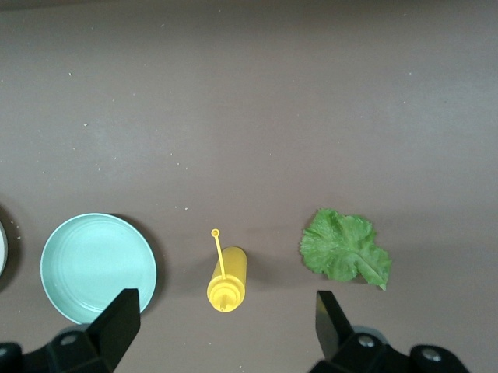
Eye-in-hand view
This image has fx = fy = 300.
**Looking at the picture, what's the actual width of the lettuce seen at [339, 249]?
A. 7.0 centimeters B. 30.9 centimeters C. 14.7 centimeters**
C.

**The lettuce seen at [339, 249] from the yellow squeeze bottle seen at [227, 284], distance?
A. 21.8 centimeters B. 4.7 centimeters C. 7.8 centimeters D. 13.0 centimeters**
A.

